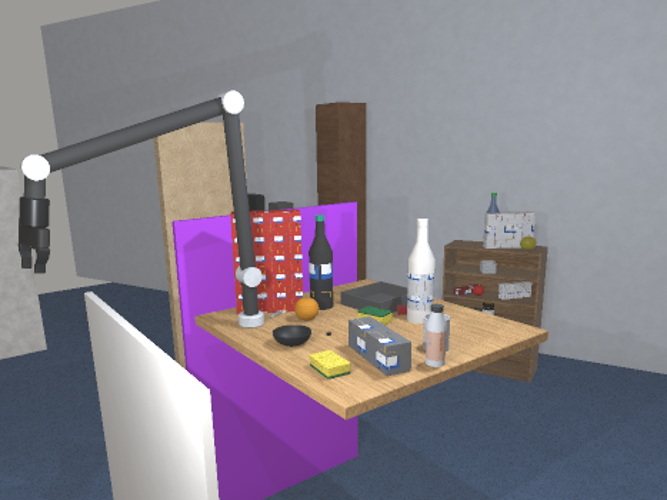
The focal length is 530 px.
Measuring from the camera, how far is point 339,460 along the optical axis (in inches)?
89.08

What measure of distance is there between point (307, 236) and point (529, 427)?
1.49 metres

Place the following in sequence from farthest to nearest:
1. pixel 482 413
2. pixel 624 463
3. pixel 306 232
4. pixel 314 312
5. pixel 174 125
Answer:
1. pixel 482 413
2. pixel 624 463
3. pixel 306 232
4. pixel 314 312
5. pixel 174 125

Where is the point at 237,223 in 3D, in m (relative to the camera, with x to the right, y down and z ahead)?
(-0.269, -0.074, 1.503)

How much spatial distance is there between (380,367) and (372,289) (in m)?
0.64

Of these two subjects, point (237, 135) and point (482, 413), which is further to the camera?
point (482, 413)

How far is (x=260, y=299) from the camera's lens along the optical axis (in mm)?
1680

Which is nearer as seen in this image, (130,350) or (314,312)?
(130,350)

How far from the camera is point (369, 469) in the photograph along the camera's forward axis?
87.86 inches

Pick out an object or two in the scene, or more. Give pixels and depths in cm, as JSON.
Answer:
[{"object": "sponge", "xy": [330, 365], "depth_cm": 121.1}, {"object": "bottle", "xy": [436, 337], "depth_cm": 125.1}, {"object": "box", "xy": [273, 259], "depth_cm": 166.1}, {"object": "tray", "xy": [377, 295], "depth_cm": 186.4}]

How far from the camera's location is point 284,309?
5.569ft

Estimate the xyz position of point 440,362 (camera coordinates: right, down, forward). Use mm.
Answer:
(255, 267, 1264)

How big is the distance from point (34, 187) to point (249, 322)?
2.132 ft

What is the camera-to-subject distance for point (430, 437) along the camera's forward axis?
2.47 meters

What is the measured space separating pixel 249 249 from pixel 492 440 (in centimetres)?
160.9

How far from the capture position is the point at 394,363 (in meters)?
1.22

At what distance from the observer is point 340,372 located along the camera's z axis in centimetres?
121.5

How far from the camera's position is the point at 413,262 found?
5.068 ft
